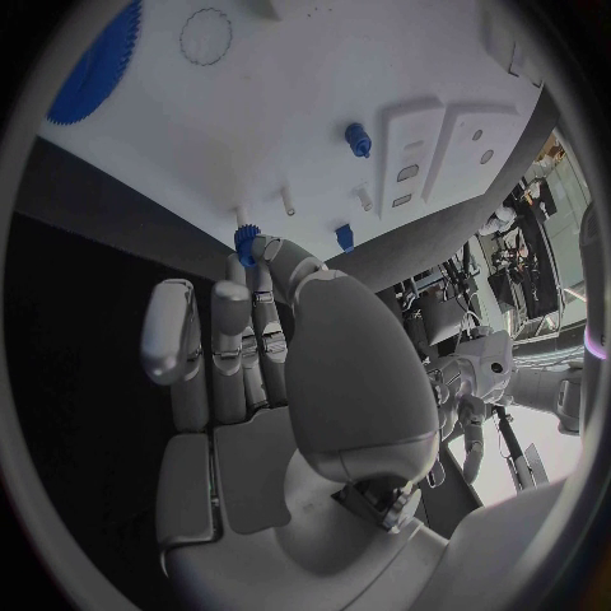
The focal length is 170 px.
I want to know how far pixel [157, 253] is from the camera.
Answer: 12.7 cm
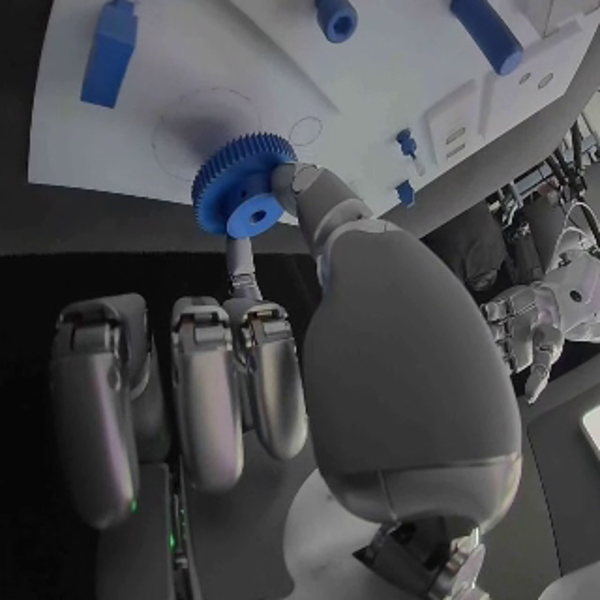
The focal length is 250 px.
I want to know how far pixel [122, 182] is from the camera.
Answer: 11.4 cm
